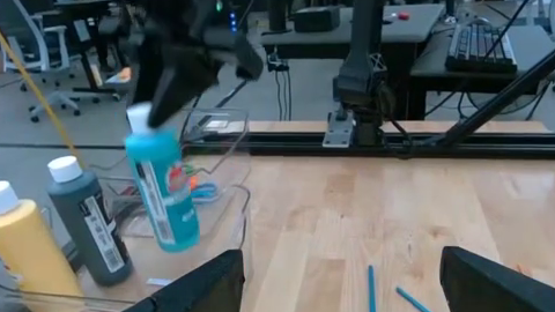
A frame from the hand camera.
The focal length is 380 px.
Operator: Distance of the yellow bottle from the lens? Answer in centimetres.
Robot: 34.6
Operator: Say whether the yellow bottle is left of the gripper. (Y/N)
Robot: Y.
